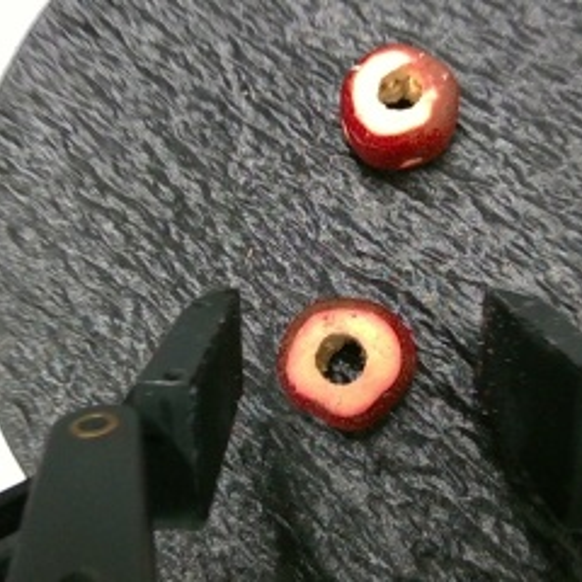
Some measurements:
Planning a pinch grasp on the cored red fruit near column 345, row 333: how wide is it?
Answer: 2.8 centimetres.
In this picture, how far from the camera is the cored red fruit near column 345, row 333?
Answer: 11.4 centimetres.
